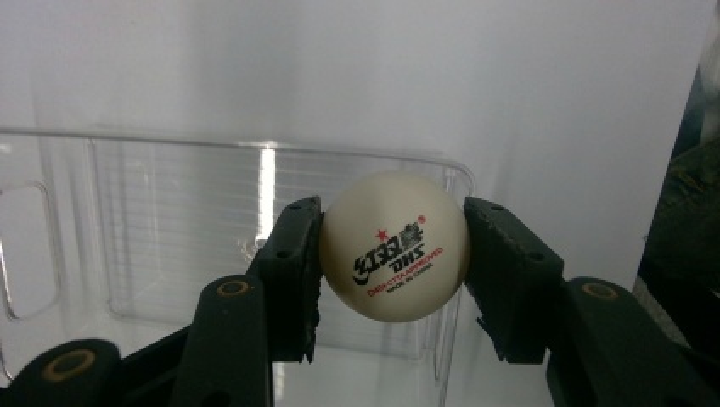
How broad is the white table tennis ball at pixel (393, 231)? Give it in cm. 3.6 centimeters.
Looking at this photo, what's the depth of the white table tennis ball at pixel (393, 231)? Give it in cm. 8.3 centimeters.
